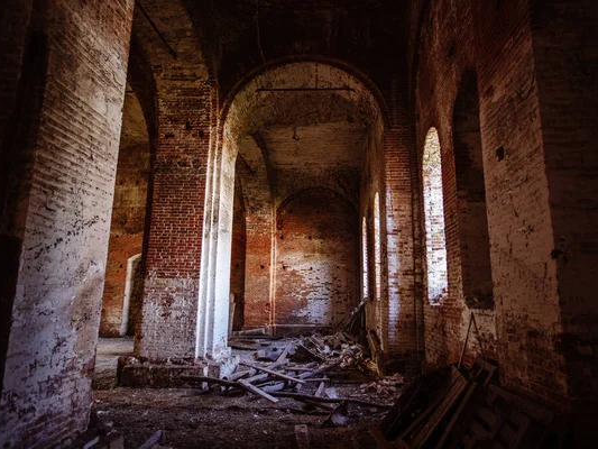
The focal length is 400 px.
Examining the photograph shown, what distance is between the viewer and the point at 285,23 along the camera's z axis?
27.0ft

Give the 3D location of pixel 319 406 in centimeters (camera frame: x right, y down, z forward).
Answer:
(29, 257, 558)

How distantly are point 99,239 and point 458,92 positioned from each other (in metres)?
4.79

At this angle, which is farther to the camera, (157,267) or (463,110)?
(157,267)

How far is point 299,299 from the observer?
52.7ft

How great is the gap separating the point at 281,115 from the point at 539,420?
28.4 feet

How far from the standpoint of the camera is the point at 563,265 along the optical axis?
2909 mm

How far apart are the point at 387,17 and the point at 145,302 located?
7223mm

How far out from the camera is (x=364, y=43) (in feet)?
26.8

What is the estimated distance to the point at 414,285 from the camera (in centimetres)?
740

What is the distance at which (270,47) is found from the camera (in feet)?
27.2

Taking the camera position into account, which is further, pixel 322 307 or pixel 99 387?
pixel 322 307

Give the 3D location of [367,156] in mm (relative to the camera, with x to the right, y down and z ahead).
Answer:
(2192, -2170, 12628)

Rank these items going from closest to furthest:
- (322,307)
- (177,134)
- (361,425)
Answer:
(361,425) → (177,134) → (322,307)

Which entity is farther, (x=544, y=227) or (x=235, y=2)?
(x=235, y=2)

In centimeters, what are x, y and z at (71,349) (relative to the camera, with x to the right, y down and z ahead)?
(-183, 101, 324)

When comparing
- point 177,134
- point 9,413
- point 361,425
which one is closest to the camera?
point 9,413

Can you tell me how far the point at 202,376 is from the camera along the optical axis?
6.78 m

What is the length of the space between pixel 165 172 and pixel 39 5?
15.3ft

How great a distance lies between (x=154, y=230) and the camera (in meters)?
7.44

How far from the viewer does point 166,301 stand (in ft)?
23.6

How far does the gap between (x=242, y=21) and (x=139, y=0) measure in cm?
224

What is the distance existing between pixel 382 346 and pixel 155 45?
23.7 ft
